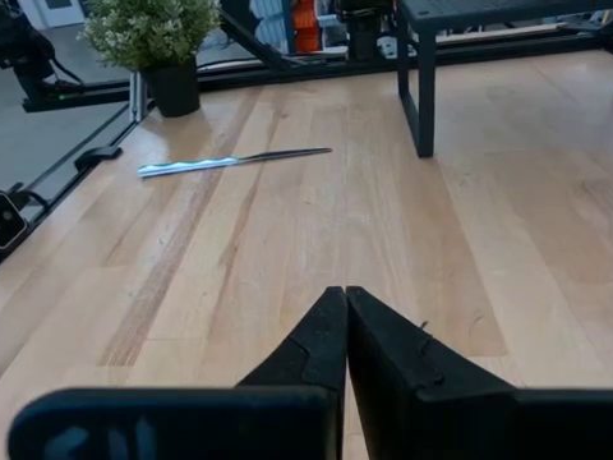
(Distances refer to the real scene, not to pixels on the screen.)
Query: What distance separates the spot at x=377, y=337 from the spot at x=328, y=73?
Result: 68.3 cm.
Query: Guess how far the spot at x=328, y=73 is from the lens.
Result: 69.6 cm.
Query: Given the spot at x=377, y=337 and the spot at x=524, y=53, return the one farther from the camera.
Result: The spot at x=524, y=53.
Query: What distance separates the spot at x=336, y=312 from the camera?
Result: 8.7 cm.
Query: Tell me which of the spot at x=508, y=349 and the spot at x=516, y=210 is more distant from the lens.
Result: The spot at x=516, y=210.
